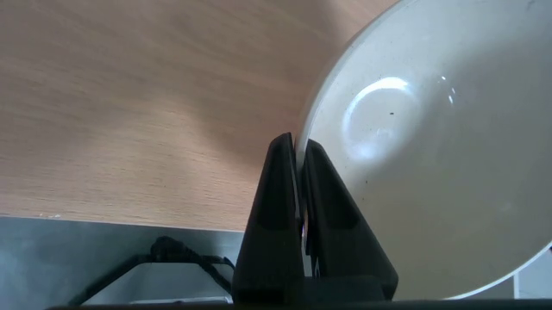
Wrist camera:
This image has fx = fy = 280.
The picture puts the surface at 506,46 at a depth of 13.1 centimeters.
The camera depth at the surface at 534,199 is 14.3 centimeters.
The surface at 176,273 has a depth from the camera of 68.6 centimeters.
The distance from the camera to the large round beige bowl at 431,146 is 16.5 centimeters.
